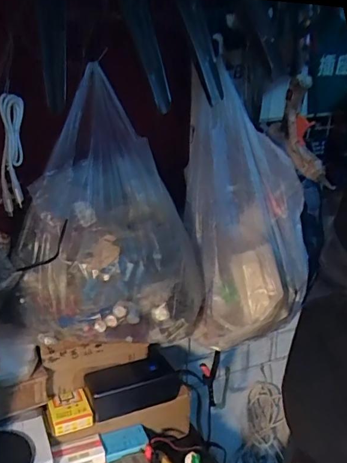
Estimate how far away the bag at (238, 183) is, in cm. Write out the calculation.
Edge pixels: (219, 55), (239, 344)
Actual span ≈ 40.1 cm
Span in the image = √((239 - 219)² + (344 - 55)²) = 290 px
Focal length ≈ 440 px
Distance = focal length · actual span / span in the image = 440 · 40.1 / 290 = 60.8 cm
